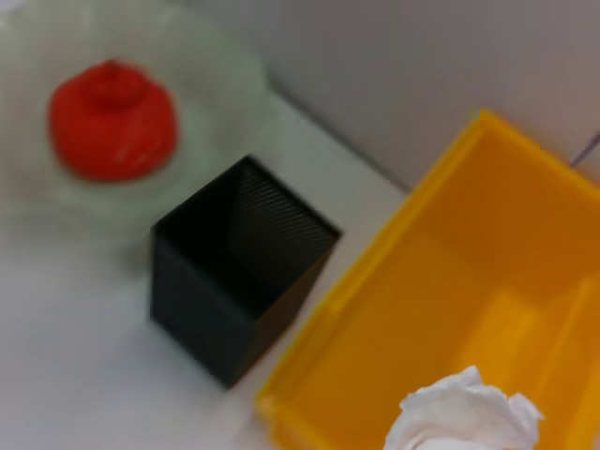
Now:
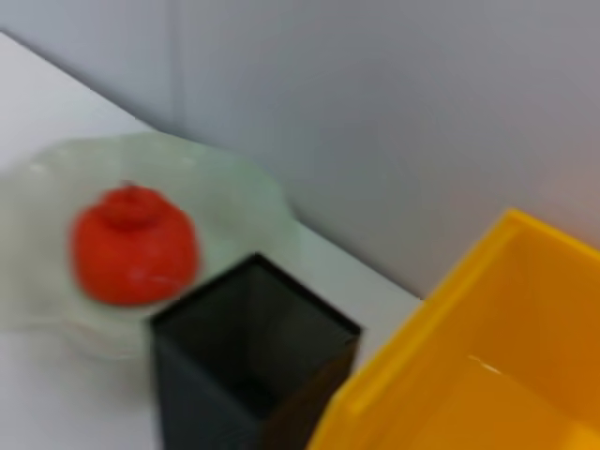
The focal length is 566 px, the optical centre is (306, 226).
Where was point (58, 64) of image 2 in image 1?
out of view
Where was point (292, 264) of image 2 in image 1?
[270, 149]
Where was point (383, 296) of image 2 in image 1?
[350, 175]
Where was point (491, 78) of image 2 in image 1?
out of view
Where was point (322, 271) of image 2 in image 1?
[294, 147]
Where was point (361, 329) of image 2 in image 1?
[341, 233]
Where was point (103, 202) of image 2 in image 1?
[83, 80]
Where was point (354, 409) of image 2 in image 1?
[335, 309]
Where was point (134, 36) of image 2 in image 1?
out of view
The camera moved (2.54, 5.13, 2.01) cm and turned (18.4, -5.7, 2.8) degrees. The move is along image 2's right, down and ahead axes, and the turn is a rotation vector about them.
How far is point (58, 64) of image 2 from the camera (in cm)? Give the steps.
In image 1: out of view, so can't triangulate
Depth by eye ≈ 65.3 cm
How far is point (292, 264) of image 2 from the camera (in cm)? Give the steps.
In image 1: (270, 149)
Lens distortion: small
Corrected for the turn = (270, 149) rotated by (-18.4, 5.7, -2.8) degrees = (328, 333)
Shift in y = 333 − 264 = 69 px
Pixels from centre = 333 − 226 = 107 px
Depth = (focal length × move down − pixels from centre × move ahead) / shift = (566 × 5.13 − 107 × 2.01) / 69 = (2903.58 − 215.07) / 69 = 2688.51 / 69 = 39.0 cm
